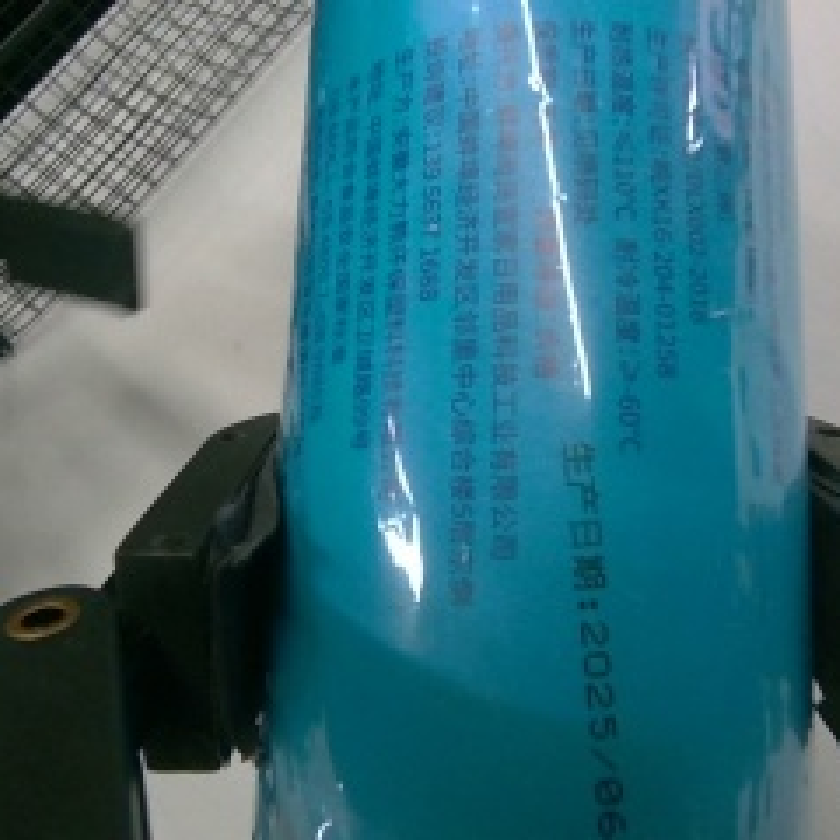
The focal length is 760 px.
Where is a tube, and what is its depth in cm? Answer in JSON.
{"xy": [537, 684], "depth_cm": 6.4}
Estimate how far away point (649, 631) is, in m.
0.065
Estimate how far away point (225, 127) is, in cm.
33.5
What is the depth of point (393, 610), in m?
0.067
